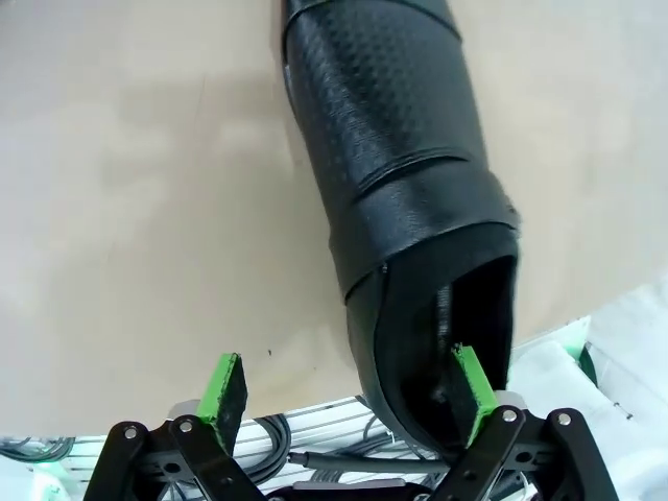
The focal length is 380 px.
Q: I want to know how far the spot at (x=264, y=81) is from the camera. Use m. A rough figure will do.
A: The depth is 0.16 m.
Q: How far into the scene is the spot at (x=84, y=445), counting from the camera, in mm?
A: It's about 369 mm away.
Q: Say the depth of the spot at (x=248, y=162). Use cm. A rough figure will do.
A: Close to 17 cm.
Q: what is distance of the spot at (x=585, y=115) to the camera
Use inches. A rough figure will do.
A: Roughly 8 in.
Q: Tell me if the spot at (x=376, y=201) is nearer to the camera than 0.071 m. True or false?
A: false
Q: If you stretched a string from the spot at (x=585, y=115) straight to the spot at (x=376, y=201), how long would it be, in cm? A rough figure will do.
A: Looks like 20 cm.
